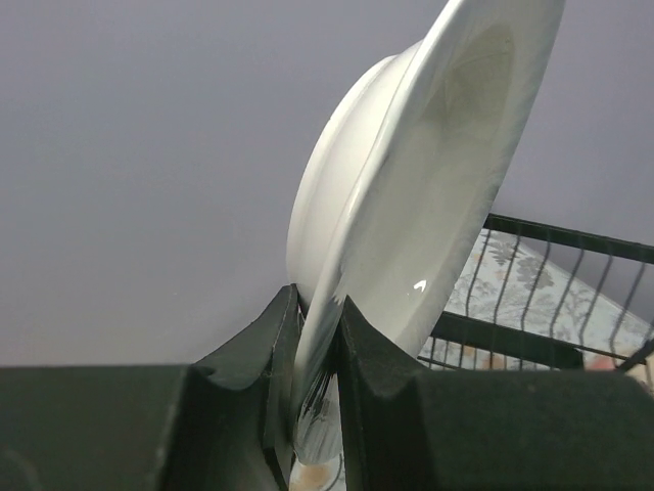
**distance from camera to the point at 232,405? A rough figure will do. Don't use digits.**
Forty-six millimetres

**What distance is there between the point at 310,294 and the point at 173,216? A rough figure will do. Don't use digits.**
Two hundred eighty-nine millimetres

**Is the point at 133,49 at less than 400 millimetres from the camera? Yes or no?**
Yes

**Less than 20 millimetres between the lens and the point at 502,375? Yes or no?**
No

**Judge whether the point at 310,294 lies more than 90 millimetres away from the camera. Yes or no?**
Yes

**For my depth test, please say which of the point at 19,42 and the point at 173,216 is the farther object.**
The point at 173,216

